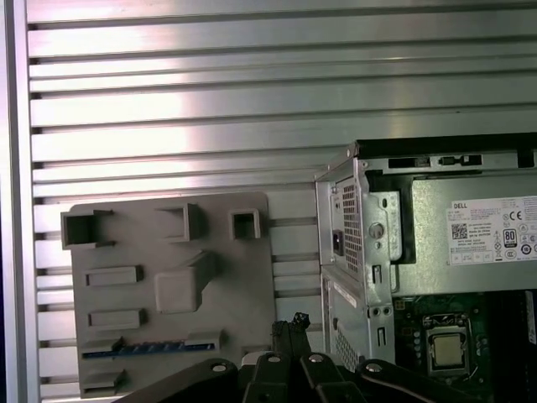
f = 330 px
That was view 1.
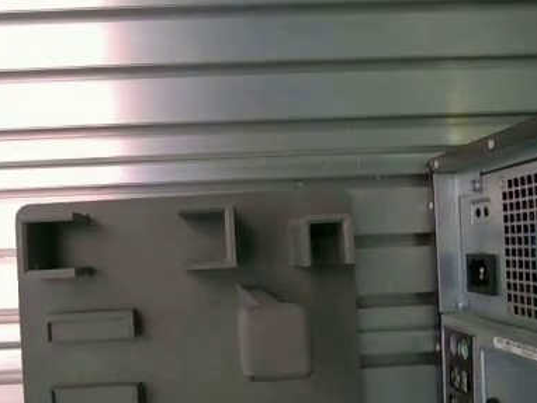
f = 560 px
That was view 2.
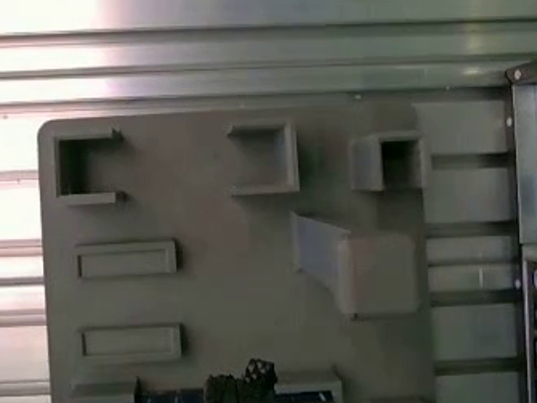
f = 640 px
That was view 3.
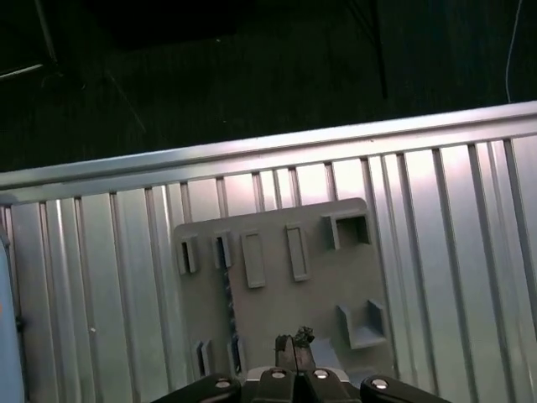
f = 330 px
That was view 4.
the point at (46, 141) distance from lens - 1.16m.
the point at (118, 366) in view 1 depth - 0.36m.
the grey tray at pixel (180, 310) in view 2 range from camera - 0.35m.
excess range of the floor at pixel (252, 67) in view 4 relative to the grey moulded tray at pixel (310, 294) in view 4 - 0.82m.
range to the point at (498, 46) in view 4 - 1.18m.
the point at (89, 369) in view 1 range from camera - 0.36m.
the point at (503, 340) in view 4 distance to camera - 0.36m.
